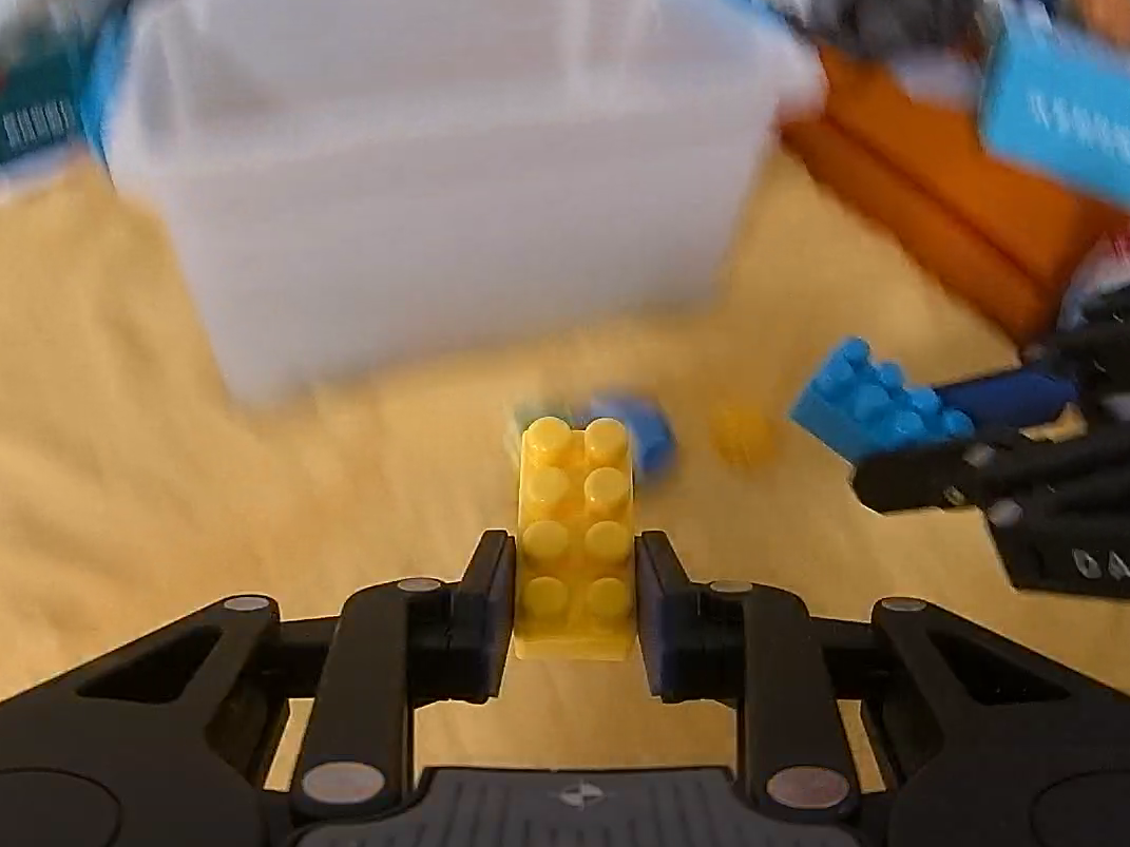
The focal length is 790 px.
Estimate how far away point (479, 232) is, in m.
0.286
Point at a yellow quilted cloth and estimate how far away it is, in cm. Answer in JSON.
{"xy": [14, 468], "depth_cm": 26.7}
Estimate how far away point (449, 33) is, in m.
0.375
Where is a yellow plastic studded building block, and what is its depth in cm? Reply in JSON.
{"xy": [576, 473], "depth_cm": 15.1}
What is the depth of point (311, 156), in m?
0.221
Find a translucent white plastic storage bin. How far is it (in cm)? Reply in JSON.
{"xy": [383, 154], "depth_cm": 24.1}
